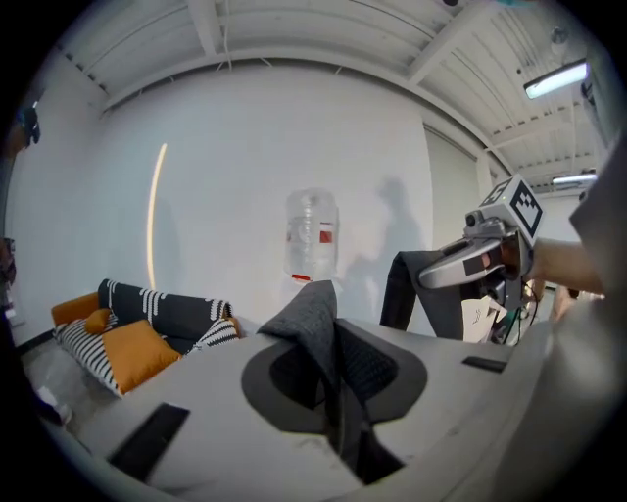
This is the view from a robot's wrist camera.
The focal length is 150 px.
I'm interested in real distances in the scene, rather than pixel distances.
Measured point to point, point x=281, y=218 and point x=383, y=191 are 78.2 cm apart.
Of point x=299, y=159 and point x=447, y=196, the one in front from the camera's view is point x=299, y=159.
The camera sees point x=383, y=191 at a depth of 105.6 cm.
